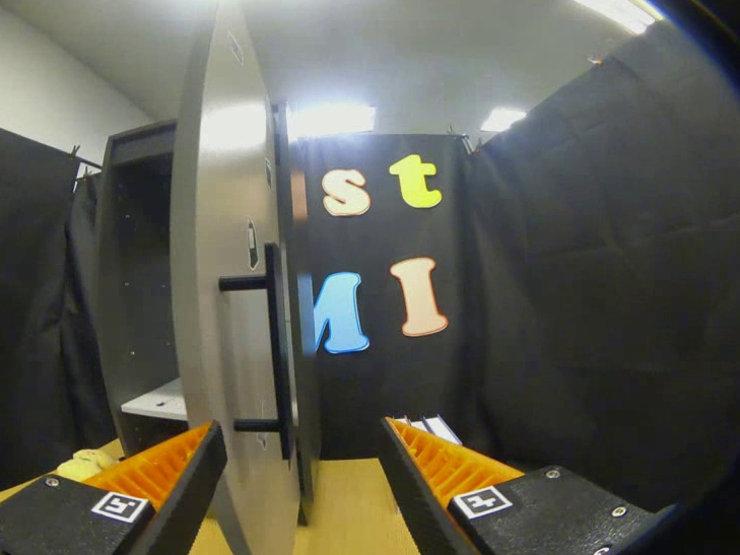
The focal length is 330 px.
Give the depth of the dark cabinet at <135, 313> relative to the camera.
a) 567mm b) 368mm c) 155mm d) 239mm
a
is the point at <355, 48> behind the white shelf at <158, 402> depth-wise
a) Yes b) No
a
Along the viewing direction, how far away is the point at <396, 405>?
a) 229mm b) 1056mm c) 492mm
b
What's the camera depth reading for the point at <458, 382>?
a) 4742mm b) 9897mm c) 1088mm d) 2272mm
c
